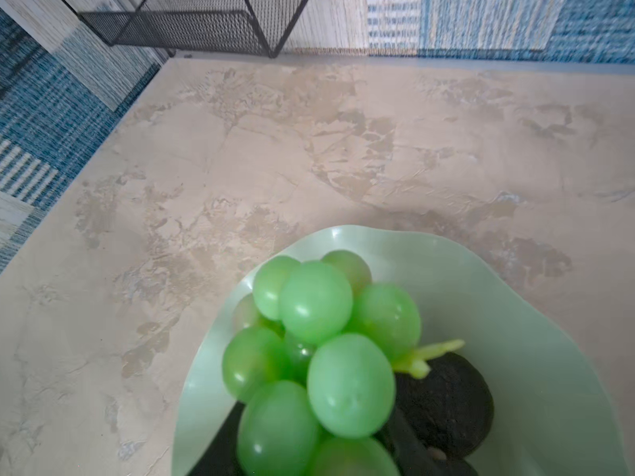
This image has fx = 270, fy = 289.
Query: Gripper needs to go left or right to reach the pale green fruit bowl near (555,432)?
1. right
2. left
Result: 1
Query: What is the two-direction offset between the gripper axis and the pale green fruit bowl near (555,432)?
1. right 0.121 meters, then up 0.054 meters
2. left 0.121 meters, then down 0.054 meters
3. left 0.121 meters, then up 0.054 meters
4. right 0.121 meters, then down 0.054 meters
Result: 4
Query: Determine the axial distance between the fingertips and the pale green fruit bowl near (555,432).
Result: 0.015 meters
